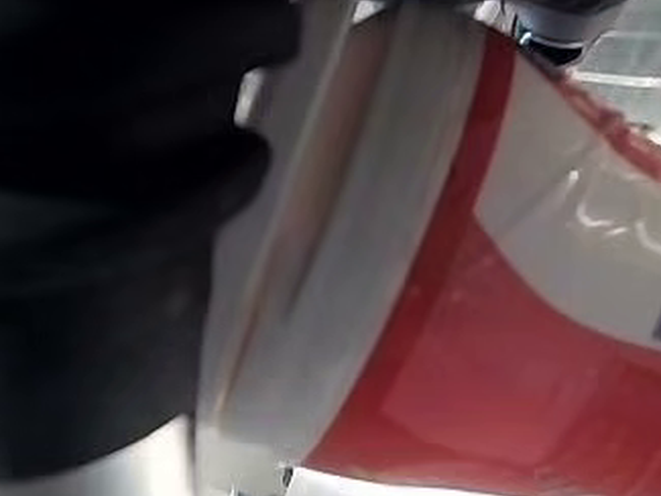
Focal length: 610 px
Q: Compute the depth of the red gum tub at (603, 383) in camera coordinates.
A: 9.0 cm
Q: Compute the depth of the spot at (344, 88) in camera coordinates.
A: 8.1 cm
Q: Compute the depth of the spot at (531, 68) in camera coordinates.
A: 8.9 cm
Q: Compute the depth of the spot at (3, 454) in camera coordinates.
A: 5.8 cm
